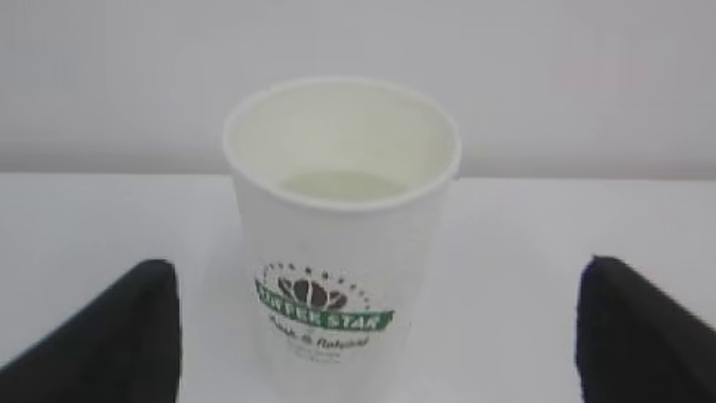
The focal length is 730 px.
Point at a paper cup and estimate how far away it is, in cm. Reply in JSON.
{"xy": [343, 163], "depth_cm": 30.7}
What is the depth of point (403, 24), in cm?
41.2
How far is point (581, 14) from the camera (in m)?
0.415
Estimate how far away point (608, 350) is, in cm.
10.5
